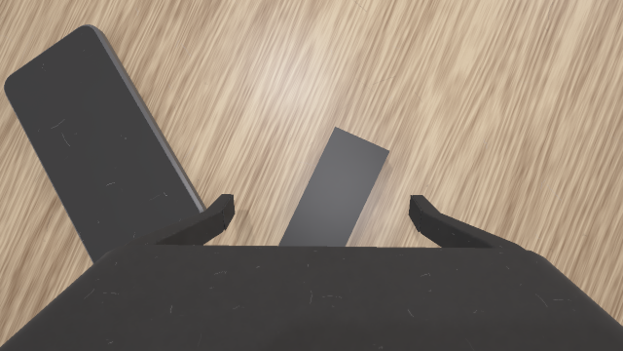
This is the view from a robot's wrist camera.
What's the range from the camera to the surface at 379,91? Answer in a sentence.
The depth of the surface at 379,91 is 19.1 cm.
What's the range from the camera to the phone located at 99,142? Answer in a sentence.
The depth of the phone located at 99,142 is 19.8 cm.
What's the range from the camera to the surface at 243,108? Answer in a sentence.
The depth of the surface at 243,108 is 19.9 cm.
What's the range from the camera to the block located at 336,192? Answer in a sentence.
The depth of the block located at 336,192 is 17.0 cm.
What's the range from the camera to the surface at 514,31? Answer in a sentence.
The depth of the surface at 514,31 is 18.6 cm.
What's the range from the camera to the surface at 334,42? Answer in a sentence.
The depth of the surface at 334,42 is 19.7 cm.
